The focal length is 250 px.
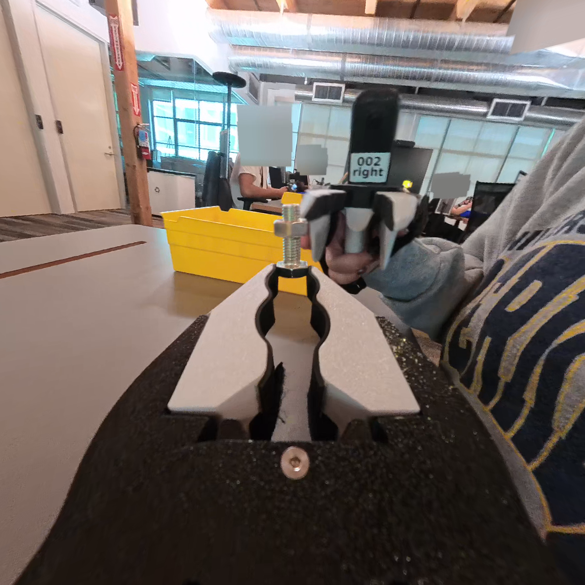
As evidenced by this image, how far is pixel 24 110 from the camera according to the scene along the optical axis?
300.2 cm

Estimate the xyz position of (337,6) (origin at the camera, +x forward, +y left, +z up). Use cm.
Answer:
(383.9, -69.8, 446.8)

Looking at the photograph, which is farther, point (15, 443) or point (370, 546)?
point (15, 443)

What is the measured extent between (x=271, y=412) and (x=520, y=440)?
0.563 feet

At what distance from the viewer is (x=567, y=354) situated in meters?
0.145

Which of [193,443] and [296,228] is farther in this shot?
[296,228]

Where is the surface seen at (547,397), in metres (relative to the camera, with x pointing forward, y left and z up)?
(0.151, -0.157, -0.065)

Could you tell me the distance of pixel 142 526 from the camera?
0.136 feet

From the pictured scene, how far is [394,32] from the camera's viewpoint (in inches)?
134.17

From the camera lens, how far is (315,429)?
0.630 feet

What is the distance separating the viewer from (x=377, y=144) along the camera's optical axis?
9.74 inches

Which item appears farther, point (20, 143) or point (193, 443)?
point (20, 143)

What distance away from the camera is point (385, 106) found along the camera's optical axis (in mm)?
226

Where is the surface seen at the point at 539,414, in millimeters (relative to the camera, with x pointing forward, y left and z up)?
(154, -154, -76)

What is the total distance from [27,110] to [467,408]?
5004 mm

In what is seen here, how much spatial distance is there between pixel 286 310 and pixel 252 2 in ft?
19.856

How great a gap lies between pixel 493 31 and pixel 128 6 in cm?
437.4

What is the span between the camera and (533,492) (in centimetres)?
14.2

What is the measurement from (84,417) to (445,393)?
0.231 meters

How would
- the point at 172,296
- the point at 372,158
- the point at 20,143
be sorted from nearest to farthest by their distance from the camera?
the point at 372,158, the point at 172,296, the point at 20,143

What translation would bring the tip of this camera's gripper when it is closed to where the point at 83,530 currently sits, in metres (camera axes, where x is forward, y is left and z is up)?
(-0.108, 0.038, -0.058)

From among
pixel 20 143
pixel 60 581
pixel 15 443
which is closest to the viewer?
pixel 60 581

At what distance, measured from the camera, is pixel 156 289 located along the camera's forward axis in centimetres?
37.7

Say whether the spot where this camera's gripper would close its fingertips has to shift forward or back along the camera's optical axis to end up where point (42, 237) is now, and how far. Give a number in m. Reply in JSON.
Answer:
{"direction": "forward", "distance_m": 0.374}

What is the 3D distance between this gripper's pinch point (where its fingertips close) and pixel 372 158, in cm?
18.3

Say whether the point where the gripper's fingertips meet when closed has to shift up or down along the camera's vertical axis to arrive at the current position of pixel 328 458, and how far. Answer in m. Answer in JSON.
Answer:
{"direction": "down", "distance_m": 0.049}

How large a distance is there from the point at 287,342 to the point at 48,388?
214 mm
